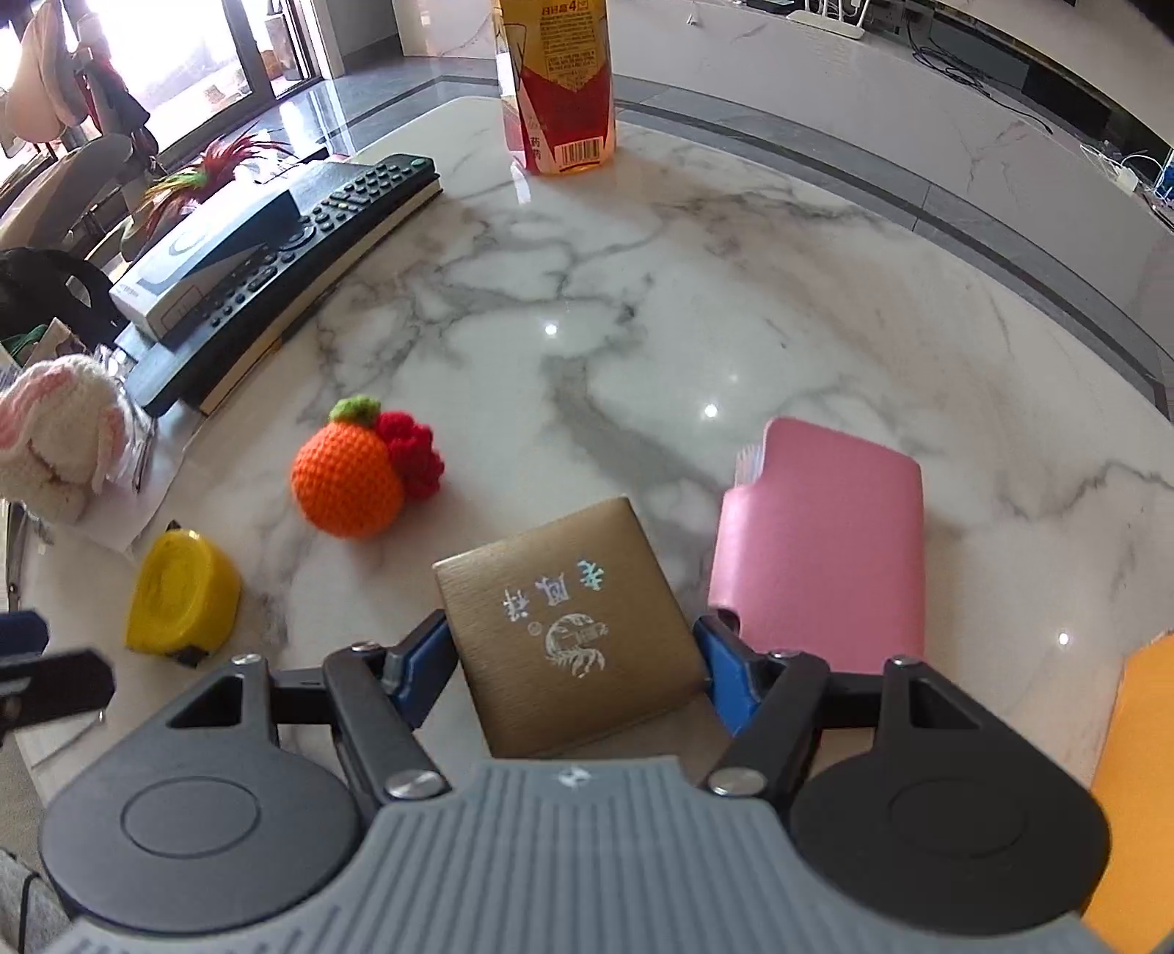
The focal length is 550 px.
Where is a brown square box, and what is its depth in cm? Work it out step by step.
Position in the image: (572, 637)
Endpoints: (464, 670), (672, 594)
Size in the image = √((672 - 464)² + (670 - 594)²) = 221 px
Real size ≈ 4.9 cm
Depth = focal length × real size / size in the image = 550 × 4.9 / 221 = 12.2 cm
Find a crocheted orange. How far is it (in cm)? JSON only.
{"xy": [352, 475], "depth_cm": 16.6}
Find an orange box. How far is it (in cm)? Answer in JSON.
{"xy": [552, 44], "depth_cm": 22.4}
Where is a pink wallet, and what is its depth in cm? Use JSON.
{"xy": [821, 551], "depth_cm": 16.0}
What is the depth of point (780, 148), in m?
1.054
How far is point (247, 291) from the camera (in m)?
0.233
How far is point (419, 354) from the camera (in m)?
0.236
